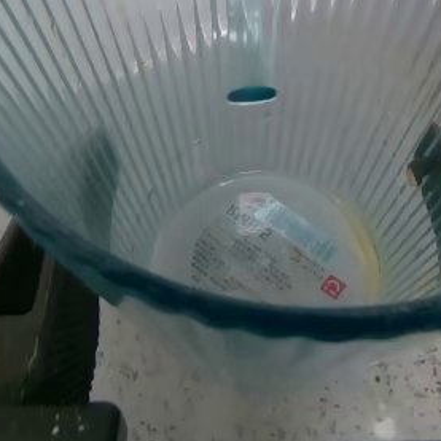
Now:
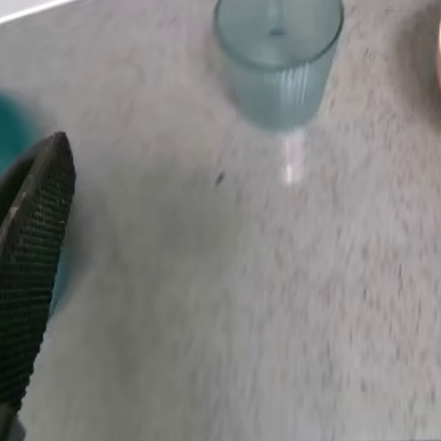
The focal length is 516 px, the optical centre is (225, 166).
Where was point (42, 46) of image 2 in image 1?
out of view
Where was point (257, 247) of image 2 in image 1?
out of view
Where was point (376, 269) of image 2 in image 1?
out of view
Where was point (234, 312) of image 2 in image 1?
out of view
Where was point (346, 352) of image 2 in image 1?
out of view
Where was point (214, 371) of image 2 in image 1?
out of view
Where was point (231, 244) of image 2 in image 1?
out of view
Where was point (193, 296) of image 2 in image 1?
out of view
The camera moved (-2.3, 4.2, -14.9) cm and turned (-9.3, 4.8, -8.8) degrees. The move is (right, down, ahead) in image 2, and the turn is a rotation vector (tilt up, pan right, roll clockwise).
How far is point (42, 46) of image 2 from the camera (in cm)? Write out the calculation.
Same point in image 1: out of view, so can't triangulate
Estimated depth ≈ 47.7 cm
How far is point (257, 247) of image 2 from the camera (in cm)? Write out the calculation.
Same point in image 1: out of view, so can't triangulate
Estimated depth ≈ 38.7 cm
